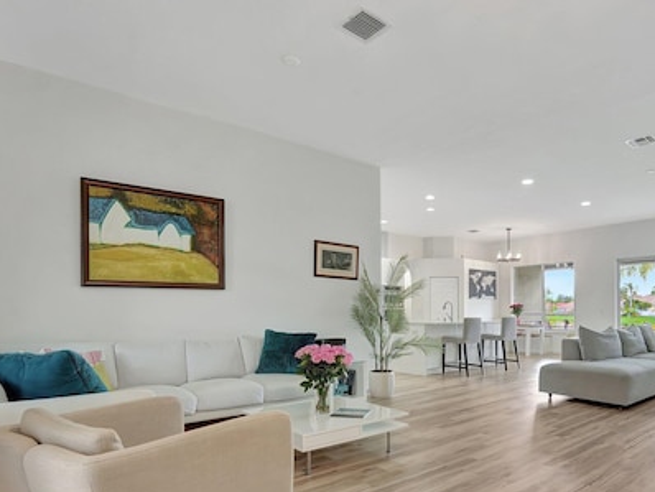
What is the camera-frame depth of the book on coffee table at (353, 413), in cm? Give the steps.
Opposite edges: (331, 412), (369, 413)
Physical span across the line of sight ≈ 28.2 cm
Span in pixels = sqrt((369 - 331)^2 + (413 - 412)^2) = 38 px
Focal length ≈ 460 px
Distance from the camera = focal length * physical span / span in pixels = 460 * 28.2 / 38 = 341.4 cm
